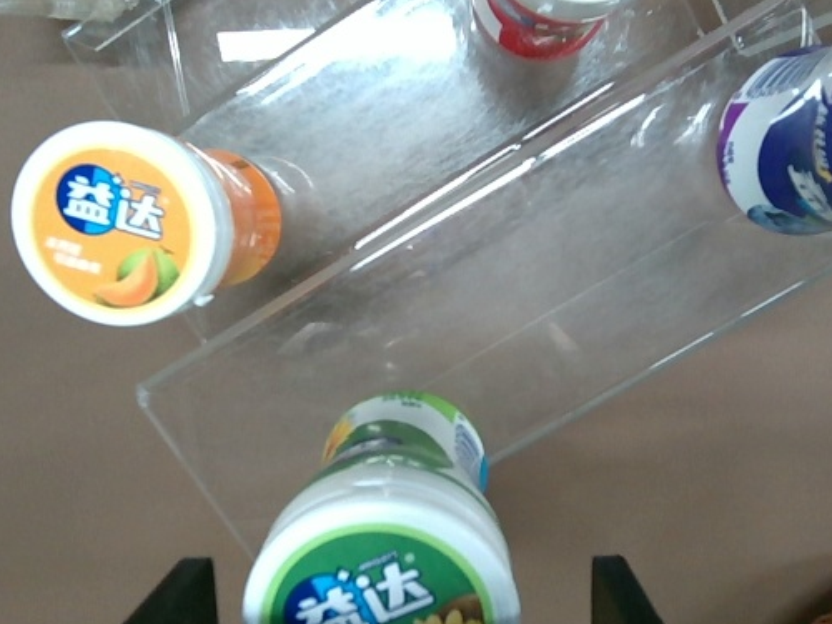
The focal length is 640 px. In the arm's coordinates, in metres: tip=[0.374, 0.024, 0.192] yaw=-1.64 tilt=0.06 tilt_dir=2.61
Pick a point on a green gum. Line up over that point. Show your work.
Green gum: at (385, 601)
Spot straight below the gripper: (409, 564)
Error right in the picture ~ -0.002 m
Error up in the picture ~ 0.010 m (measured in the arm's xy plane; from this camera angle, the point appears below the landing spot)
Picture right, in the arm's axes = (cos(yaw), sin(yaw)) = (cos(-1.64), sin(-1.64)) = (-0.069, -0.998)
Picture up, in the arm's axes = (-sin(yaw), cos(yaw)) = (0.998, -0.069)
Move = error right * picture right + error up * picture up = -0.002 * (-0.069, -0.998) + 0.010 * (0.998, -0.069) = (0.010, 0.001) m
New position = tip + move = (0.374, 0.024) + (0.010, 0.001) = (0.384, 0.025) m
Distance to move = sqrt(0.010**2 + 0.001**2) = 0.010 m
Lined up before moving (within 0.02 m)? 0.010 < 0.02, so yes
